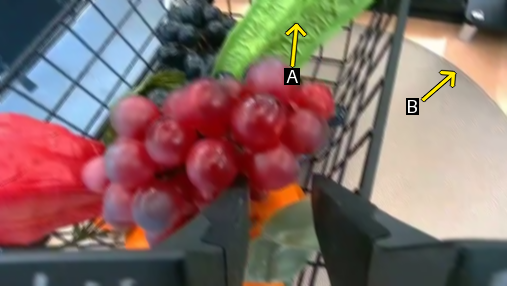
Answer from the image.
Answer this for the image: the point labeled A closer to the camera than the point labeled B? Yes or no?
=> yes
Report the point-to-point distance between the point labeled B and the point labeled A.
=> I'd say 17.3 cm.
